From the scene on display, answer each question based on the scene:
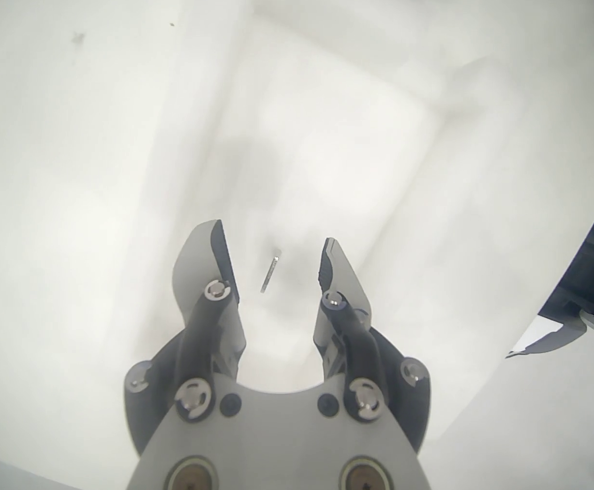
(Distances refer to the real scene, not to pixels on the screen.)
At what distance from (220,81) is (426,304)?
233 mm

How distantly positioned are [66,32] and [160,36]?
0.208 ft

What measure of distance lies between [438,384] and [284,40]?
33.1cm

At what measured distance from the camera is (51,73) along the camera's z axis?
0.126m

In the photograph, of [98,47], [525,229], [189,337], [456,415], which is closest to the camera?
[189,337]

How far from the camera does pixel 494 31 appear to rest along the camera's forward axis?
0.140m

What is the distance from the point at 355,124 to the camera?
0.499 ft

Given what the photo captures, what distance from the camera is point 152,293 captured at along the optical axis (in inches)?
7.18

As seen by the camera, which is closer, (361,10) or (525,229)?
(361,10)

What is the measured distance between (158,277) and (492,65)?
0.932 ft

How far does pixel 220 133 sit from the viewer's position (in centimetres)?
14.6

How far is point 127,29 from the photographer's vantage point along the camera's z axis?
0.124m

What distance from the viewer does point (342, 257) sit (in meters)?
0.125

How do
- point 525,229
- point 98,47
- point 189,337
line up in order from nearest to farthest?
point 189,337 < point 98,47 < point 525,229

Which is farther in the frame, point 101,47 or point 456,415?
point 456,415

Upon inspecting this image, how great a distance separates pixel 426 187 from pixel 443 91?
2.48 inches

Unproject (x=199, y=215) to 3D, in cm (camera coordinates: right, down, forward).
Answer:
(-7.0, -2.1, 16.2)

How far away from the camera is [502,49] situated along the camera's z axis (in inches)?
5.65

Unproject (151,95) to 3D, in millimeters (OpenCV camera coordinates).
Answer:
(-92, -95, 137)

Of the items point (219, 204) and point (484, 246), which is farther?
point (484, 246)

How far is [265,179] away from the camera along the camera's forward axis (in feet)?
0.512

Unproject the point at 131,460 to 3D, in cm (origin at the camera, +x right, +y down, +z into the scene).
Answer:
(-21.3, 28.0, 26.5)

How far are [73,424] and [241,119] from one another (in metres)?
0.383
